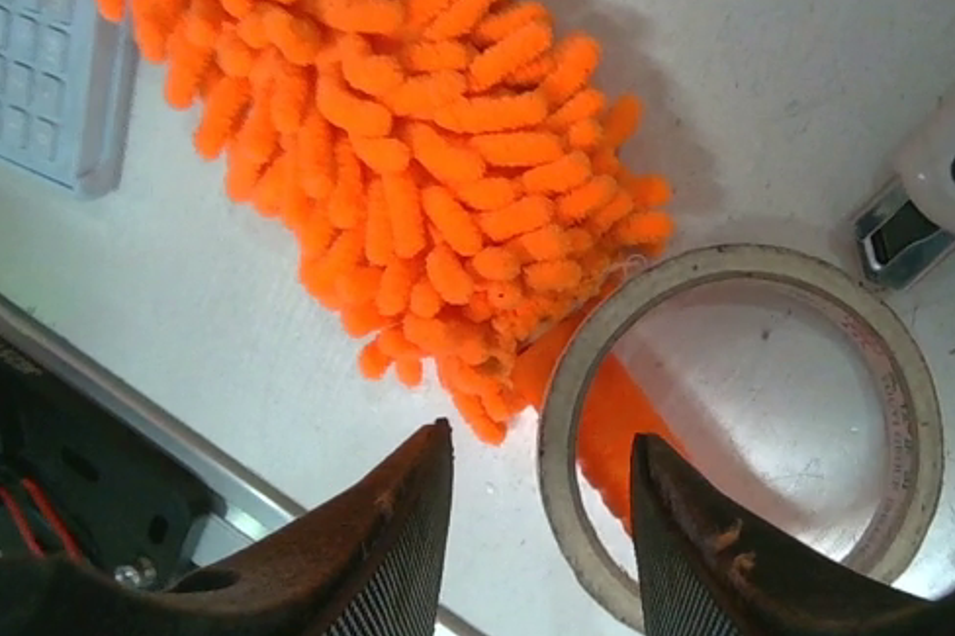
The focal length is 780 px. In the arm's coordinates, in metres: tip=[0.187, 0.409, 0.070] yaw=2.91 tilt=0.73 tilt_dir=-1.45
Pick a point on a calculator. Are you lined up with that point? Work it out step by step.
Calculator: at (28, 71)
Where the gripper would land, going straight down: (579, 409)
Offset right in the picture ≈ -0.171 m
Offset up in the picture ≈ 0.081 m
Picture right, in the arm's axes = (cos(yaw), sin(yaw)) = (cos(2.91), sin(2.91)) = (-0.973, 0.230)
Picture up, in the arm's axes = (-sin(yaw), cos(yaw)) = (-0.230, -0.973)
Move = offset right * picture right + offset up * picture up = -0.171 * (-0.973, 0.230) + 0.081 * (-0.230, -0.973) = (0.148, -0.118) m
Goal = tip + move = (0.187, 0.409) + (0.148, -0.118) = (0.335, 0.291) m
Length of the move = sqrt(0.148^2 + (-0.118)^2) = 0.189 m
Lined up (within 0.02 m)? 0.189 >= 0.02, so no
